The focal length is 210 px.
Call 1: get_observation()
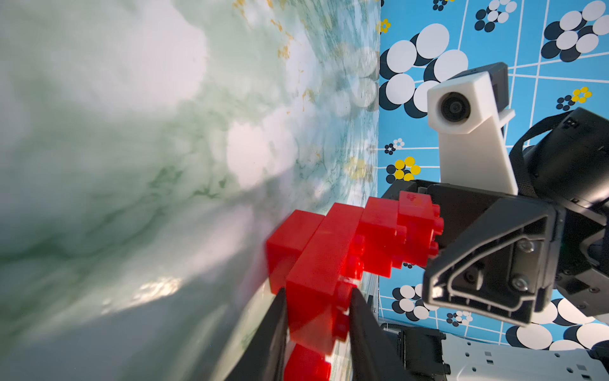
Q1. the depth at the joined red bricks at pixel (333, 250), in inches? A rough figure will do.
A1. 4

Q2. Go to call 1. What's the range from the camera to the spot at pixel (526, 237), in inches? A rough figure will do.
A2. 5

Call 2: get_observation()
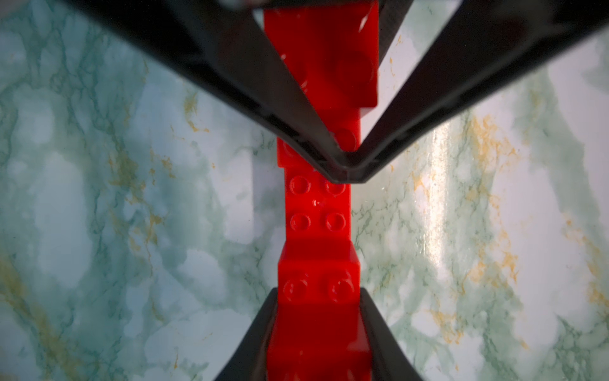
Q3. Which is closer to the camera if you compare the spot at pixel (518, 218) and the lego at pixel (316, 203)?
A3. lego at pixel (316, 203)

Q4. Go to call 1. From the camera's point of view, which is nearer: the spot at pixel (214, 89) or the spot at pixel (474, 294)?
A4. spot at pixel (214, 89)

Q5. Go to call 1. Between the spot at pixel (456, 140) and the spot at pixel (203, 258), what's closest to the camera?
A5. spot at pixel (203, 258)

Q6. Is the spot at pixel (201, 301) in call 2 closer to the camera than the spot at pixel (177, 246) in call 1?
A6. no

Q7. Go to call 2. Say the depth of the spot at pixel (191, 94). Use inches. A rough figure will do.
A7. 5

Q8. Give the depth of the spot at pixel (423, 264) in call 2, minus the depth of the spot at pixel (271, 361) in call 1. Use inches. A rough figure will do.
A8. 3

